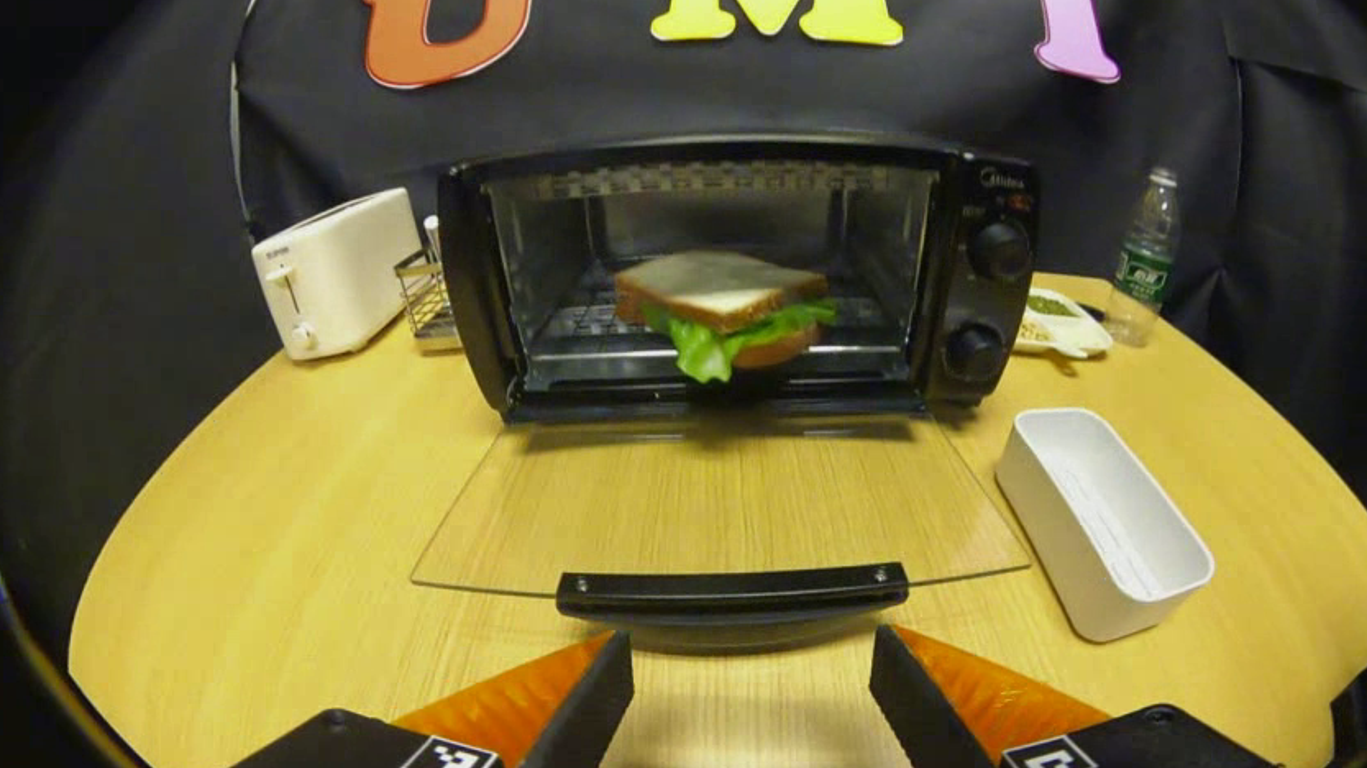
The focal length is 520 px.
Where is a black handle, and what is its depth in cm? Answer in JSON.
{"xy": [732, 598], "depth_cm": 17.7}
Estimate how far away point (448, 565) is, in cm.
22.2
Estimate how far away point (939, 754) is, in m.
0.084
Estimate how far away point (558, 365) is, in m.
0.311
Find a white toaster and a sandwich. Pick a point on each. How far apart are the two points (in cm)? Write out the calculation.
White toaster: pixel (324, 261), depth ≈ 32.9 cm
Sandwich: pixel (739, 310), depth ≈ 26.6 cm
Gap across the image ≈ 39.4 cm
Depth gap = 32.9 − 26.6 = 6.3 cm
Total distance = √(gap across the image² + depth gap²) = √(39.4² + 6.3²) = 39.9 cm
